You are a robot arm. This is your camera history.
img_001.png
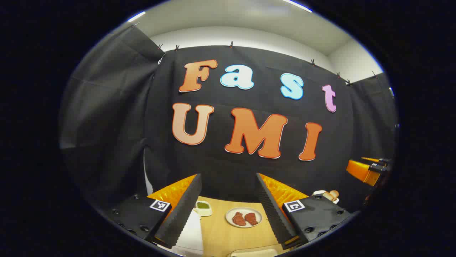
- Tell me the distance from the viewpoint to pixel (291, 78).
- 59.1 cm
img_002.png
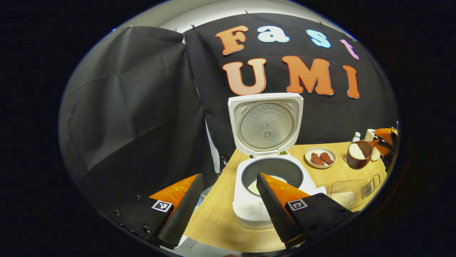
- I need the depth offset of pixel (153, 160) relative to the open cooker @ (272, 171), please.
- 12.1 cm
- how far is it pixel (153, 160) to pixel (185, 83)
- 66.1 cm
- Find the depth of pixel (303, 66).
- 49.1 cm
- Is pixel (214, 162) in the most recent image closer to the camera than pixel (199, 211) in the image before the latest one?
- no
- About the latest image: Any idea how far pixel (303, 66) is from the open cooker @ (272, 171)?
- 71.3 cm
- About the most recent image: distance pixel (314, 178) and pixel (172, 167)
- 83.1 cm
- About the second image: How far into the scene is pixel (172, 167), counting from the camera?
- 66.9 cm
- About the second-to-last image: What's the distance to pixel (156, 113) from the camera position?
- 63.8 cm
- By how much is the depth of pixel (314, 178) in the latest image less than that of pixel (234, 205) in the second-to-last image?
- 20.2 cm
